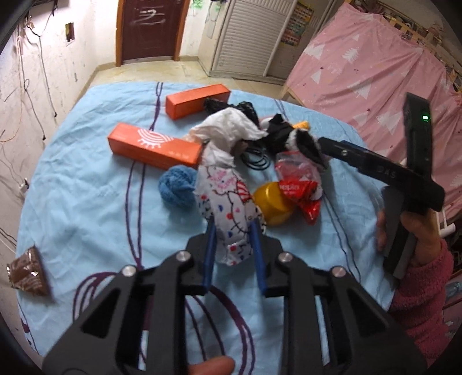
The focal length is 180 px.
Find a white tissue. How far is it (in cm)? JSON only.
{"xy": [228, 124], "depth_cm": 14.7}
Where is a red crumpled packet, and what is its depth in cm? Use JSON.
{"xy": [300, 185], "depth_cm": 13.8}
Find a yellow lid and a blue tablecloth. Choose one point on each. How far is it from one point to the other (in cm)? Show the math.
Yellow lid: at (273, 206), depth ≈ 14.3 cm
Blue tablecloth: at (86, 202), depth ≈ 11.5 cm
Offset across the image ≈ 16.0 cm
Depth offset = 14.3 - 11.5 = 2.8 cm
Straight-line distance = sqrt(offset across the image^2 + depth offset^2) = sqrt(16.0^2 + 2.8^2) = 16.2 cm
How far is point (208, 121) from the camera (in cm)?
15.2
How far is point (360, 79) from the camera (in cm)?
100.9
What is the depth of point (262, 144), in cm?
20.5
